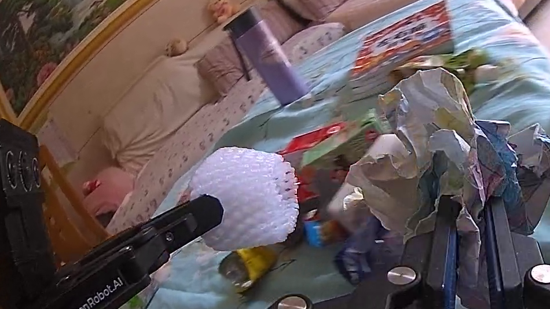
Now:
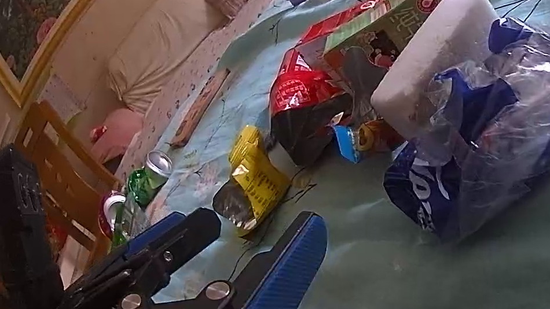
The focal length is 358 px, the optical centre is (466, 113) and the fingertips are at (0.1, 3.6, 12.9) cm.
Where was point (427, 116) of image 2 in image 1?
[362, 221]
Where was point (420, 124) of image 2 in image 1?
[357, 226]
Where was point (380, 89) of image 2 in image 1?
[333, 203]
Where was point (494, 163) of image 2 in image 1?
[392, 253]
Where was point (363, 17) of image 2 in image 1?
[329, 141]
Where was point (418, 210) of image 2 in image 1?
[351, 276]
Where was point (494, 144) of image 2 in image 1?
[392, 242]
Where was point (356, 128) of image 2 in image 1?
[322, 223]
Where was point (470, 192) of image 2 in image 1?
[381, 269]
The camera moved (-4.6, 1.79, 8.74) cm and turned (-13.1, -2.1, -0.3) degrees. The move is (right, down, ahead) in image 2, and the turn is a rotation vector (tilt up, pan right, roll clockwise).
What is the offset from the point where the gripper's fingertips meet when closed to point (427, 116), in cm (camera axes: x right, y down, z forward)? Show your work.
In image 1: (362, 221)
Lens distortion: too large to triangulate
Depth by eye ≈ 15.9 cm
Right of the camera = (x - centre x) * depth / focal length = (427 - 466) * 15.9 / 358 = -1.7 cm
Down from the camera = (y - centre y) * depth / focal length = (116 - 113) * 15.9 / 358 = 0.1 cm
From the fingertips = (right, down, depth) - fingertips = (-1.7, 0.1, 15.9) - (0.1, 3.6, 12.9) = (-1.8, -3.5, 3.0) cm
If I closed now, would that point be between the fingertips? no
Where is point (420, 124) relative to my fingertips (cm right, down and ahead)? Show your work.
In image 1: (357, 226)
Lens distortion: too large to triangulate
Depth by eye ≈ 15.9 cm
Right of the camera = (x - centre x) * depth / focal length = (420 - 466) * 15.9 / 358 = -2.0 cm
Down from the camera = (y - centre y) * depth / focal length = (124 - 113) * 15.9 / 358 = 0.5 cm
From the fingertips = (right, down, depth) - fingertips = (-2.0, 0.5, 15.9) - (0.1, 3.6, 12.9) = (-2.1, -3.1, 3.0) cm
If I closed now, would that point be between the fingertips? no
